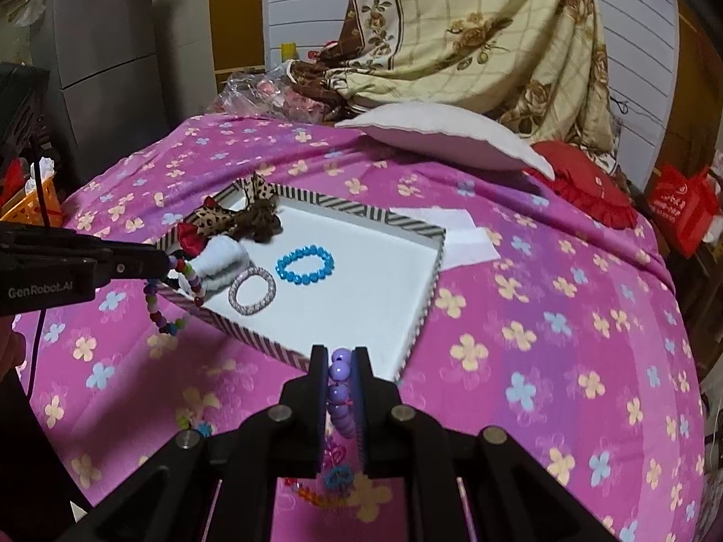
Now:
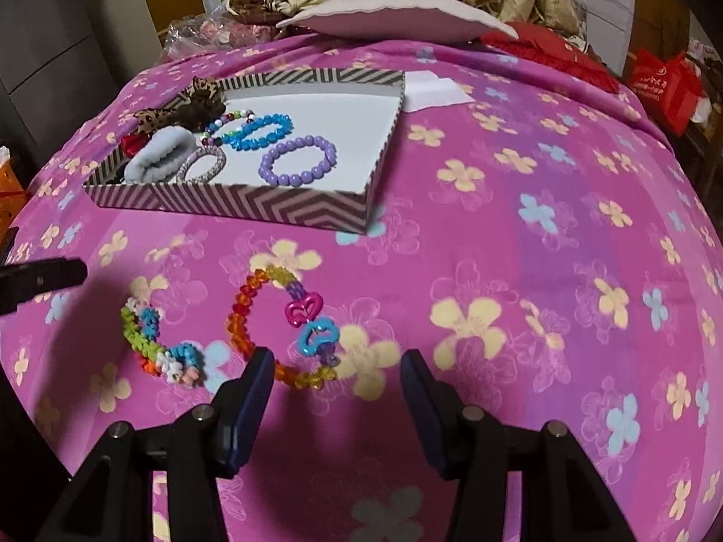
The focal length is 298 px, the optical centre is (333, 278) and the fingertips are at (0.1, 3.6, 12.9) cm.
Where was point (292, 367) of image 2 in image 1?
[319, 495]
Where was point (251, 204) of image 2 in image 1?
[290, 358]
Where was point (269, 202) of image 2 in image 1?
[303, 361]
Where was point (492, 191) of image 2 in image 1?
[490, 369]
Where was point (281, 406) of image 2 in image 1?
[307, 517]
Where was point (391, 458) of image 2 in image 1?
out of view
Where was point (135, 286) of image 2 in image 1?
[188, 394]
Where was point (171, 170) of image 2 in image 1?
[223, 283]
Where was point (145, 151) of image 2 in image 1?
[202, 261]
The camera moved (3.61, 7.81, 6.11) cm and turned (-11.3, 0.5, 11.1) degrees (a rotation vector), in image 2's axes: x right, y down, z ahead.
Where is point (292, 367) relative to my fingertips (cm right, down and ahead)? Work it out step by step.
Same point in image 1: (319, 495)
Lens distortion: too large to triangulate
Depth by eye ≈ 15.2 cm
Right of the camera ≈ -2.2 cm
Down from the camera ≈ 4.7 cm
Offset = (right, down, depth) − fingertips = (-2.2, 4.7, 15.2) − (0.1, 3.6, 12.9) = (-2.3, 1.1, 2.3) cm
Would the fingertips close on that exact spot? no
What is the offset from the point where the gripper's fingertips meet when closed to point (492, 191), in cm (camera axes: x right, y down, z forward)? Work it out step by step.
Same point in image 1: (490, 369)
Lens distortion: too large to triangulate
Depth by eye ≈ 20.7 cm
Right of the camera ≈ 12.7 cm
Down from the camera ≈ -7.0 cm
Offset = (right, down, depth) − fingertips = (12.7, -7.0, 20.7) − (0.1, 3.6, 12.9) = (12.6, -10.6, 7.8) cm
Would the fingertips close on that exact spot? no
